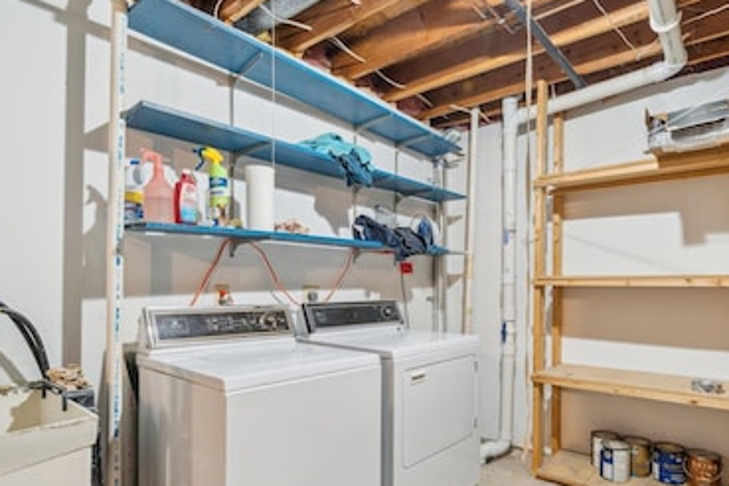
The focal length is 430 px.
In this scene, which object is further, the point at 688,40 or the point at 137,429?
the point at 688,40

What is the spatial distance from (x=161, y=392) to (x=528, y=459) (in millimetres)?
2285

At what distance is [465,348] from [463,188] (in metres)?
1.63

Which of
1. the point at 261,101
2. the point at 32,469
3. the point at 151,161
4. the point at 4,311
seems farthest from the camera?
the point at 261,101

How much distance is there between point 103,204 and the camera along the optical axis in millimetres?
1899

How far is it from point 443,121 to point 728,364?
8.48ft

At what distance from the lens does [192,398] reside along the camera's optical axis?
1.42 meters

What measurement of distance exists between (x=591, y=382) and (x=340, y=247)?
65.0 inches

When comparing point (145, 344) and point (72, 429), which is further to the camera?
point (145, 344)

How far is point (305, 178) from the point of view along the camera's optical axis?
2.59 metres

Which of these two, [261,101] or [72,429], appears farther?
[261,101]

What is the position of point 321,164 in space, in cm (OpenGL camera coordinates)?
(-20, 41, -243)

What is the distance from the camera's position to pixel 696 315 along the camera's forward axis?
2.29 meters

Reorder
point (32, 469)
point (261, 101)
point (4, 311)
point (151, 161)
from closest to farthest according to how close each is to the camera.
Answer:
point (32, 469) → point (4, 311) → point (151, 161) → point (261, 101)

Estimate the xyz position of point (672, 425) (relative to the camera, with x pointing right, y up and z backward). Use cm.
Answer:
(190, -112, -235)

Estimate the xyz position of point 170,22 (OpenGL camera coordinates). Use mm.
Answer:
(-752, 877, -1919)

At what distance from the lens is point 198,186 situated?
2.15 meters

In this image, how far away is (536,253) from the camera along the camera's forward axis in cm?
259

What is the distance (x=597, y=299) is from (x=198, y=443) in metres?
2.45

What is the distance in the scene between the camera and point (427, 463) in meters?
1.91

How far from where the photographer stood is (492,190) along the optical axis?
3.22 metres

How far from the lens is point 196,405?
4.59 ft

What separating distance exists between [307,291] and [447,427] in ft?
3.53
